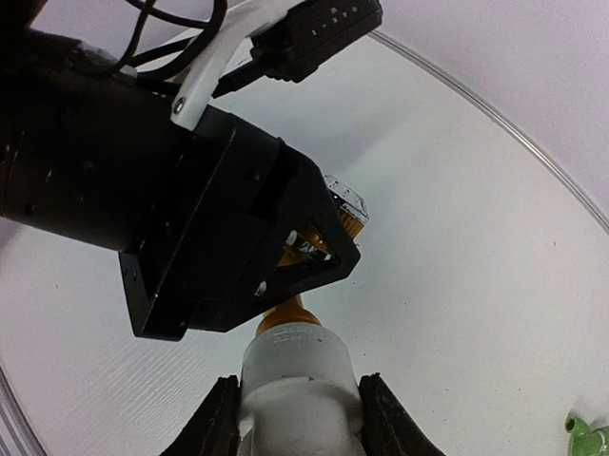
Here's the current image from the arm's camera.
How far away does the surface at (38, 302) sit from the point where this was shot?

293 mm

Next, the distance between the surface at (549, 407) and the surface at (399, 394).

187 mm

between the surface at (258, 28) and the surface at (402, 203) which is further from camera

The surface at (402, 203)

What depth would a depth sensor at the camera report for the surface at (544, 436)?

233 mm

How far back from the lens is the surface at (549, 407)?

246 mm

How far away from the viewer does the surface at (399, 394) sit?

264 mm

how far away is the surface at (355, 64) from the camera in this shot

424 mm

